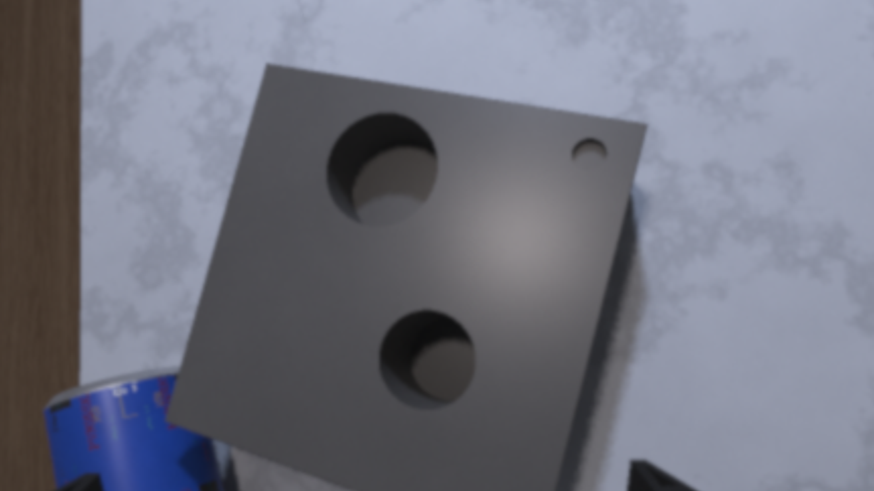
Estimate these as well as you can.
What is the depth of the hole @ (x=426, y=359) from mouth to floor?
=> 5 cm
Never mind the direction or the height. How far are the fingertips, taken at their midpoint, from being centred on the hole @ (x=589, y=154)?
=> 12 cm
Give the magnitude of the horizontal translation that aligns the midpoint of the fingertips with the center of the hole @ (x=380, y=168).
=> 11 cm
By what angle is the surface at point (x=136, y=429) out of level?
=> 42°
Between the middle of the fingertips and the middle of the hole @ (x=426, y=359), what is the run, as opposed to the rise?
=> 3 cm
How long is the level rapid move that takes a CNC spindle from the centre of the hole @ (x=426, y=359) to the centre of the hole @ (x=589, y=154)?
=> 10 cm
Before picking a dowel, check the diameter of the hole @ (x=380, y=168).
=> 5 cm
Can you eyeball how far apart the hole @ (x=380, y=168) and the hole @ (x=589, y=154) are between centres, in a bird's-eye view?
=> 8 cm
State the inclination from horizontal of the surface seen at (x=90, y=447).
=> 8°
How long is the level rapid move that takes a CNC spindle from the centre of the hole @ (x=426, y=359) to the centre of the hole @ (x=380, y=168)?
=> 8 cm
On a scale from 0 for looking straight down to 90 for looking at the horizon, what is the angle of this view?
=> 15°
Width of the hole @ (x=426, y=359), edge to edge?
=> 4 cm
